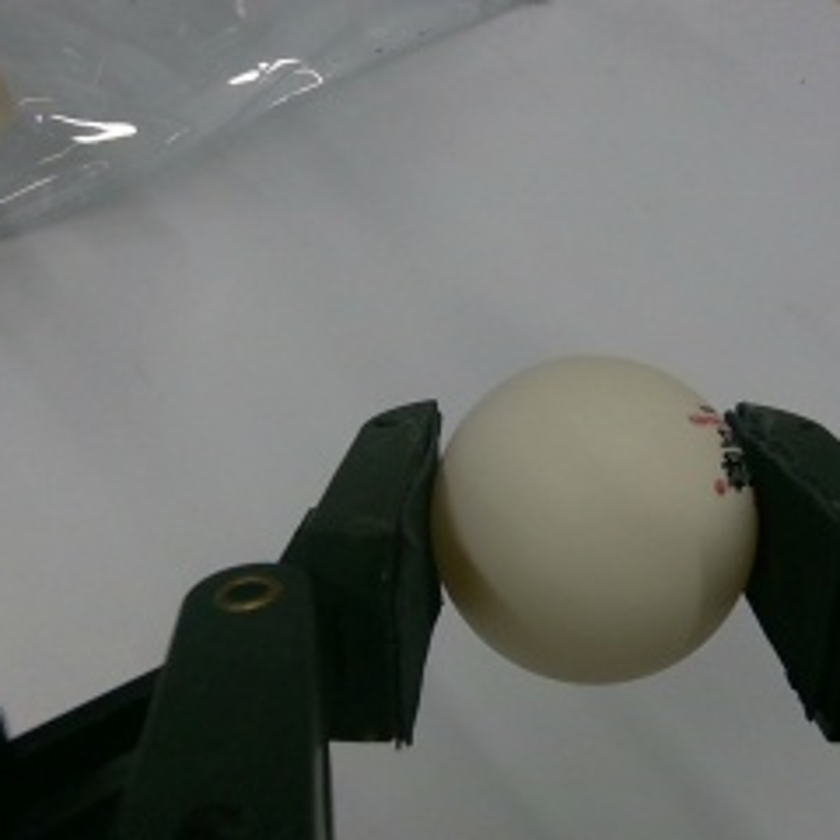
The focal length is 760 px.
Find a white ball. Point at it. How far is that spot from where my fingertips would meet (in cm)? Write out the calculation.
Where the fingertips would meet: at (583, 463), depth ≈ 11.2 cm
White ball: at (593, 519), depth ≈ 8.0 cm
Forward = object depth - fingertip depth = 8.0 - 11.2 = -3.2 cm
Right of the fingertips ≈ -0.2 cm
Down from the fingertips ≈ 0.4 cm
Straight-line distance = sqrt(forward^2 + right^2 + down^2) = sqrt((-3.2)^2 + (-0.2)^2 + 0.4^2) = 3.2 cm
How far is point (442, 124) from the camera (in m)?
0.25
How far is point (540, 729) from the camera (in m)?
0.17
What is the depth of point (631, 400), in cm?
8.7
